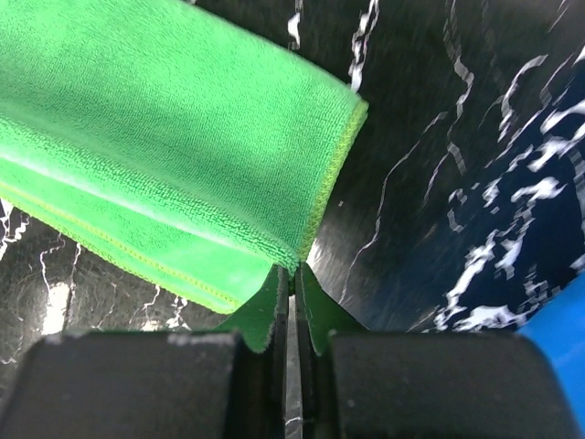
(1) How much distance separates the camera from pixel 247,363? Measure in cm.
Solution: 4
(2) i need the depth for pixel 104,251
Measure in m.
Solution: 0.22
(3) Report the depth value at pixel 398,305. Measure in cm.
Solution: 22
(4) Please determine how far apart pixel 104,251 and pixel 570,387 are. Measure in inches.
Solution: 10
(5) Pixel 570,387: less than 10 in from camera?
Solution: yes
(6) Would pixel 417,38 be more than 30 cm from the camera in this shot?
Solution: no
